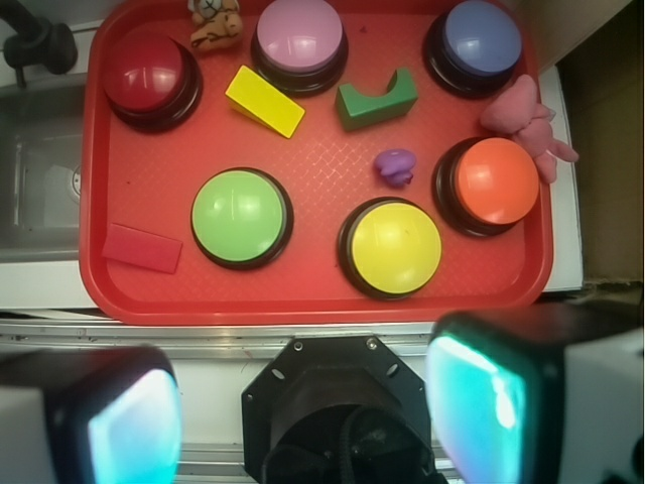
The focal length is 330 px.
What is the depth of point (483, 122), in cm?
28.5
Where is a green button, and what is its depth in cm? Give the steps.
Pixel: (240, 215)
Endpoints: (192, 213), (291, 224)
Size in the image = √((291 - 192)² + (224 - 213)²) = 100 px
Real size ≈ 7.9 cm
Distance = focal length × real size / size in the image = 330 × 7.9 / 100 = 26.1 cm
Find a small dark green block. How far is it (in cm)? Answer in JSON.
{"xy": [377, 102], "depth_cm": 26.4}
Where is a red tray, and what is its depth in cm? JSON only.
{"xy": [303, 297], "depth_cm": 28.8}
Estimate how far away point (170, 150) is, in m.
0.294
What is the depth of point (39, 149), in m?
0.307
